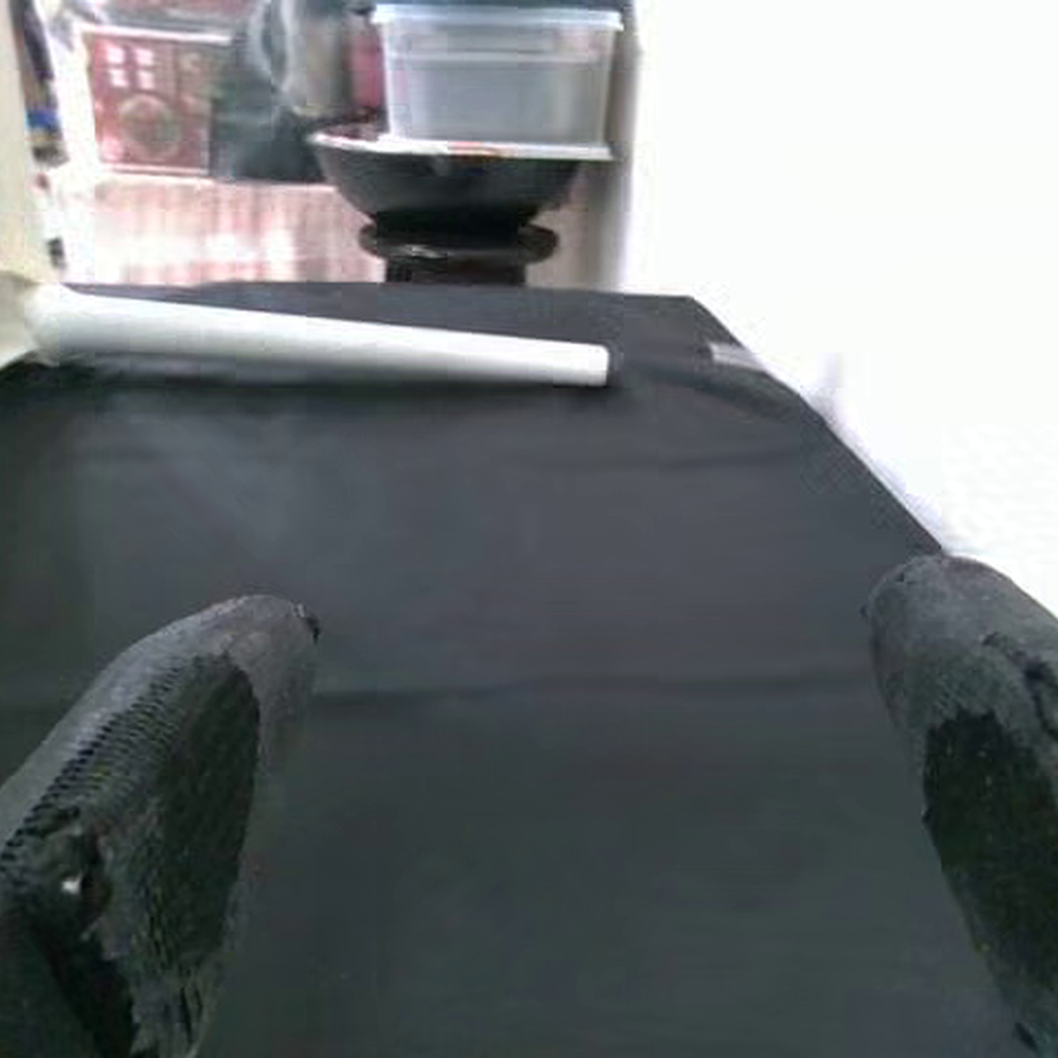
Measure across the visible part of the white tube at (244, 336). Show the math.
Actual span ~ 39.7 cm
Edge pixels: (27, 317), (607, 370)
Span in the image = sqrt((607 - 27)**2 + (370 - 317)**2) = 582 px
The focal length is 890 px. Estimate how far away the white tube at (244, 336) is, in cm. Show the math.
Distance from the camera = focal length * actual span / span in the image = 890 * 39.7 / 582 = 60.7 cm
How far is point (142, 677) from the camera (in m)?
0.07
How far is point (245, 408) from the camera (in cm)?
58.2
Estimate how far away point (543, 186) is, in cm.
110.2
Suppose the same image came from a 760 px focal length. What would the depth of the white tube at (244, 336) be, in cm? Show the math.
Distance from the camera = focal length * actual span / span in the image = 760 * 39.7 / 582 = 51.8 cm
